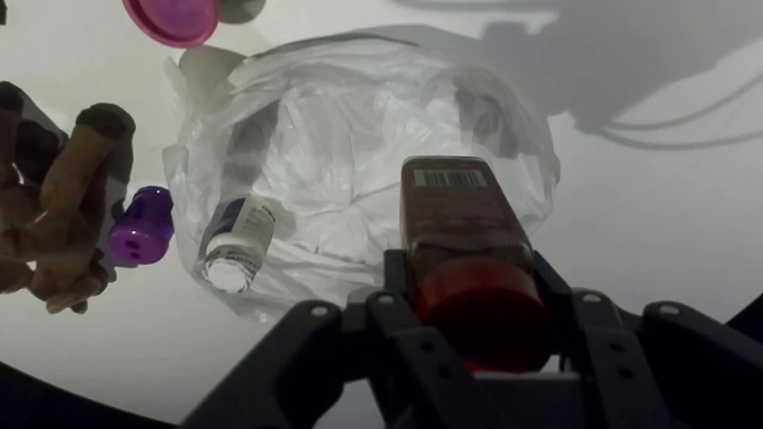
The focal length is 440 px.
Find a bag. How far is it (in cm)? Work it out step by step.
Position in the image: (329, 106)
Opposite edges: (173, 217), (527, 111)
Apparent size = sqrt((527 - 173)^2 + (217 - 111)^2) = 370 px
Real size ≈ 29.1 cm
Depth = focal length * real size / apparent size = 440 * 29.1 / 370 = 34.6 cm
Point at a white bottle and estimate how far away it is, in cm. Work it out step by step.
Position in the image: (239, 243)
Opposite edges: (219, 289), (260, 198)
Apparent size = sqrt((260 - 219)^2 + (289 - 198)^2) = 100 px
Real size ≈ 8.4 cm
Depth = focal length * real size / apparent size = 440 * 8.4 / 100 = 37.0 cm
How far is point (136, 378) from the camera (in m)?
0.65
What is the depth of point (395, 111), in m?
0.32
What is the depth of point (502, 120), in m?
0.32
